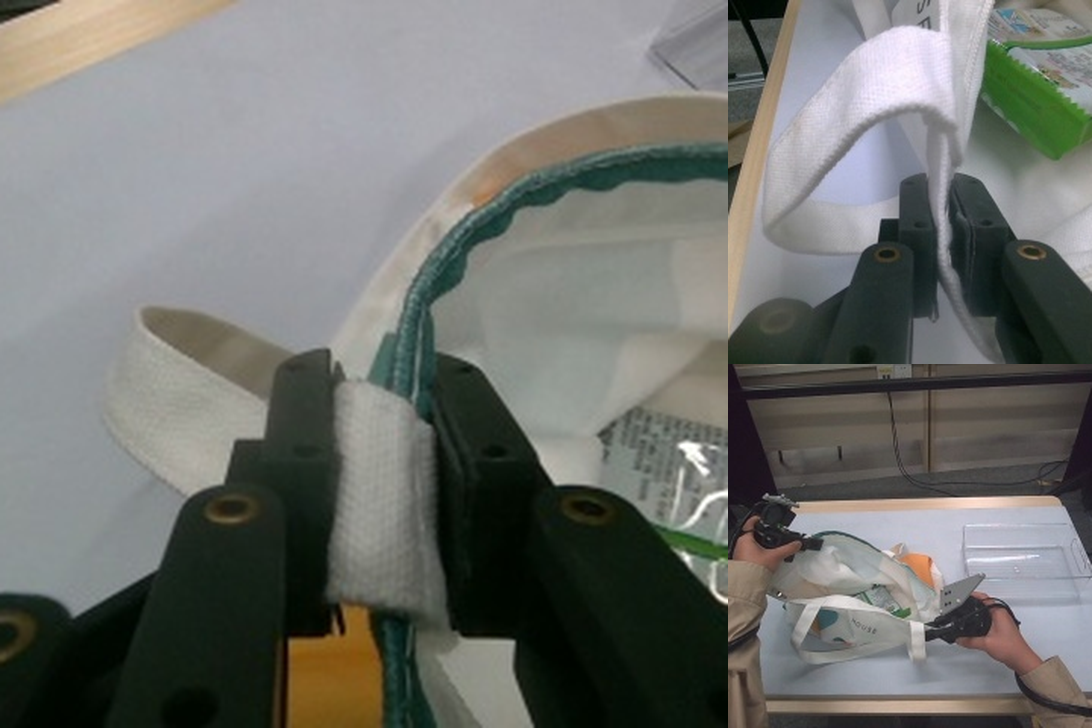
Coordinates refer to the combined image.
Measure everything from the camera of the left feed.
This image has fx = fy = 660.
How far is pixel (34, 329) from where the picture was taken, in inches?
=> 9.8 inches
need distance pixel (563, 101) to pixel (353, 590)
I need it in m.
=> 0.327 meters
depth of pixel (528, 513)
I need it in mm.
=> 78 millimeters
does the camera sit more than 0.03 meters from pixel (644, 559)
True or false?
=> true
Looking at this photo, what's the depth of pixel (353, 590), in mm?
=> 82 millimeters
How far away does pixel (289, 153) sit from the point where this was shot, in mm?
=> 305 millimeters
